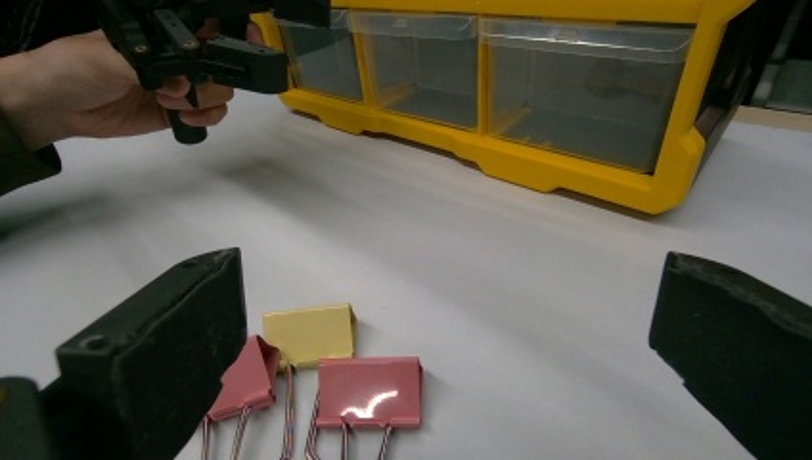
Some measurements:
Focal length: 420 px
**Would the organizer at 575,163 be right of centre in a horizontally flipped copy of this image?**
No

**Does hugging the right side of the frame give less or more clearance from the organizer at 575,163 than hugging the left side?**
Less

